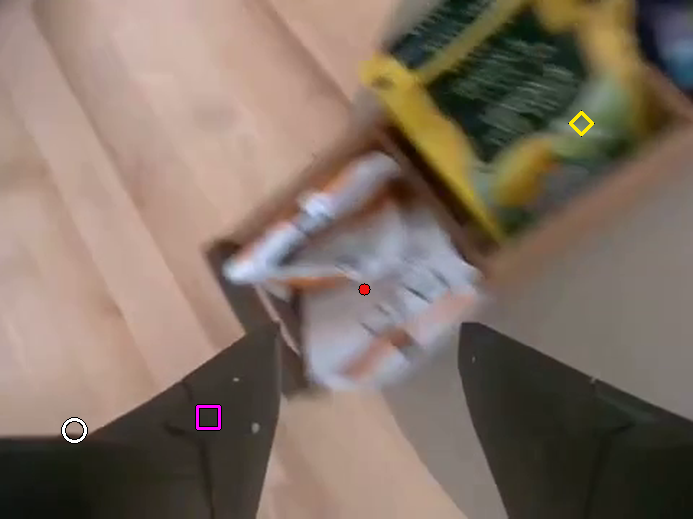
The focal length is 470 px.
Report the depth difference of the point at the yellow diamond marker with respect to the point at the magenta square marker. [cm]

approximately 9.4 centimeters

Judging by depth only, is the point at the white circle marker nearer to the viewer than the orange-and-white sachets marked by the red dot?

no

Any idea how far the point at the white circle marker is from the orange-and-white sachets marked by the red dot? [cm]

approximately 24.1 centimeters

